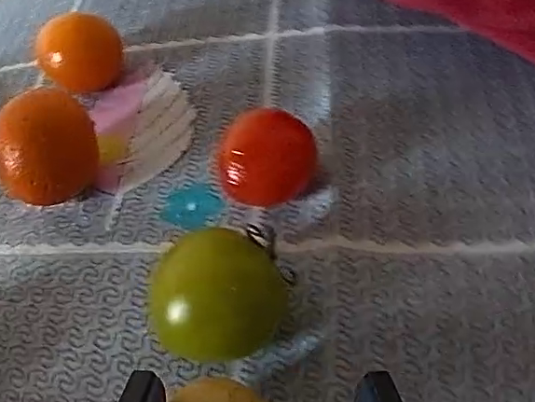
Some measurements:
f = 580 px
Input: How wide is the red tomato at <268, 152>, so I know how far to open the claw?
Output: About 2.9cm.
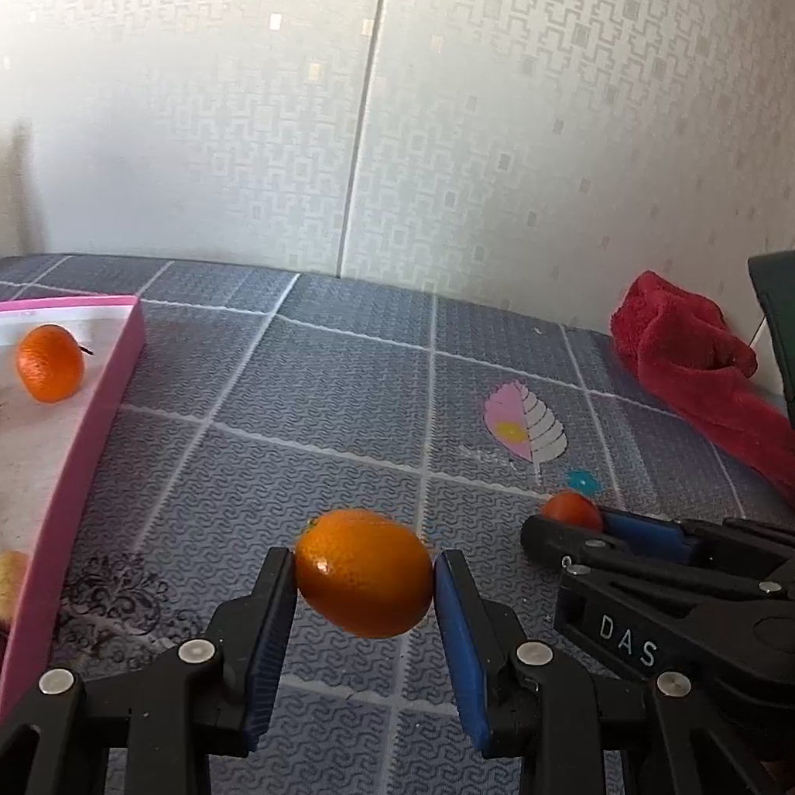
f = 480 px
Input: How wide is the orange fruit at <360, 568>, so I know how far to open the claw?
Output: About 3.7cm.
